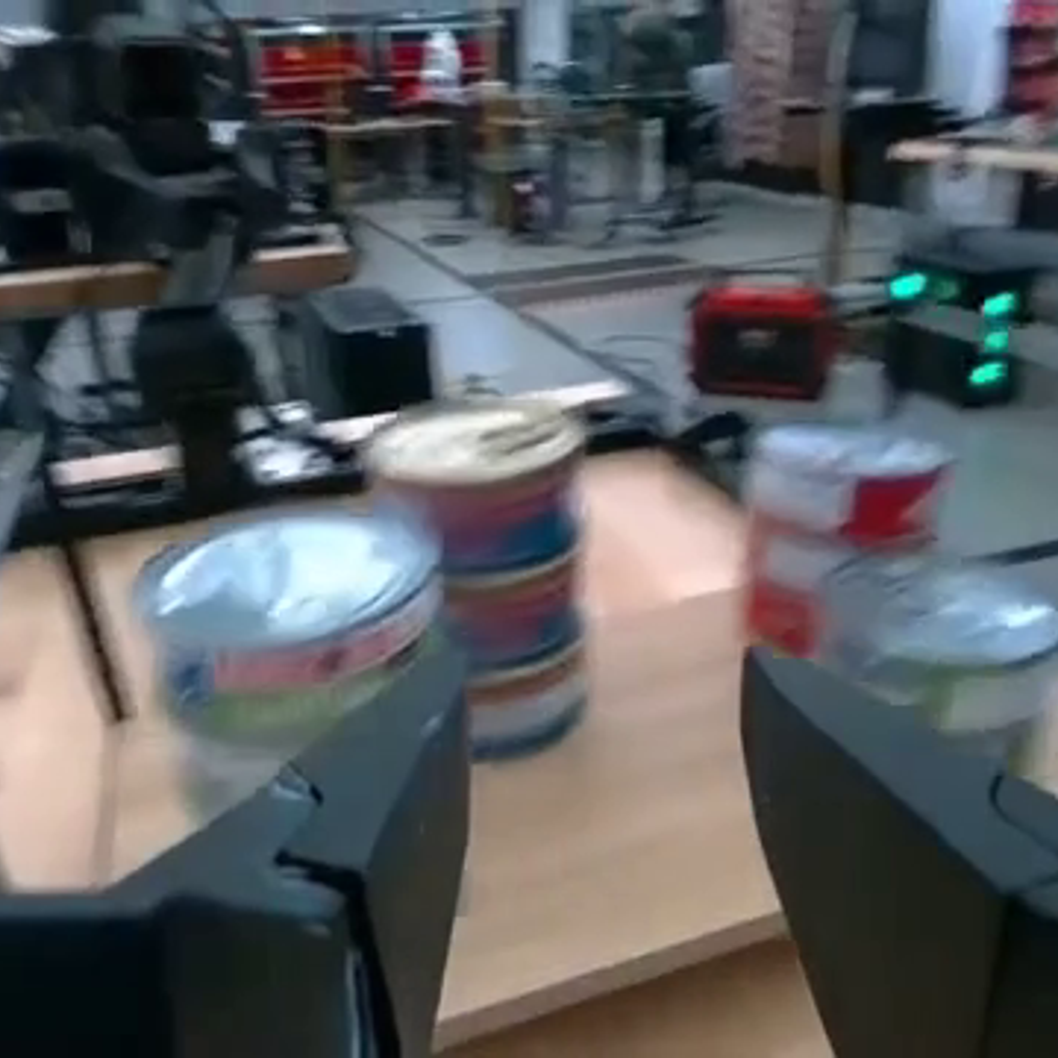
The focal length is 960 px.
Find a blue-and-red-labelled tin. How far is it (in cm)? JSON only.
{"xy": [471, 459], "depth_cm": 35.8}
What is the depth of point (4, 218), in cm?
50.8
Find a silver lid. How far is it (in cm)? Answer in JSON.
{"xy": [295, 577], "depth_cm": 28.3}
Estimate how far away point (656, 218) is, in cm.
476.6
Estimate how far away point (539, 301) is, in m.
4.09
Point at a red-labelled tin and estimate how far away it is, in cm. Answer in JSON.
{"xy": [844, 483], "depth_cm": 42.1}
